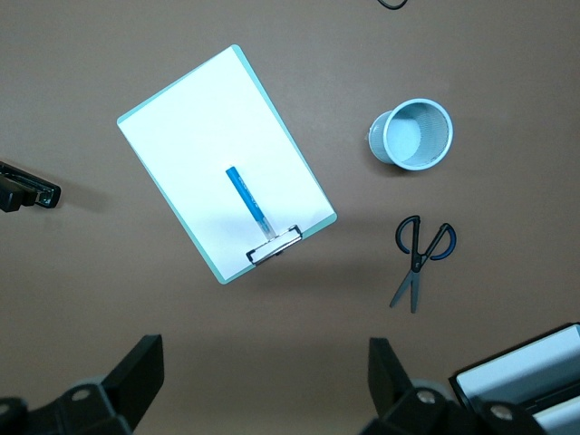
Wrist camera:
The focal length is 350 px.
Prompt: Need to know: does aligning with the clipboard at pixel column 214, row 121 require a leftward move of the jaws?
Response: yes

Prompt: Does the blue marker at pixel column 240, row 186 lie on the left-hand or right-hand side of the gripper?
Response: left

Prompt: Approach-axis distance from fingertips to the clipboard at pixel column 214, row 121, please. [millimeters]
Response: 396 millimeters

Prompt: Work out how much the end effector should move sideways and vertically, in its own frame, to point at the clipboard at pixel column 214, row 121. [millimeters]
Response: 105 millimeters left; 164 millimeters up

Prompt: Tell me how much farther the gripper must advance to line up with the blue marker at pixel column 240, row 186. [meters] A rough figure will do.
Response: 0.39 meters

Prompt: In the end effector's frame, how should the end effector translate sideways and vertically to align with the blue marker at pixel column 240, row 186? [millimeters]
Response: 65 millimeters left; 66 millimeters up

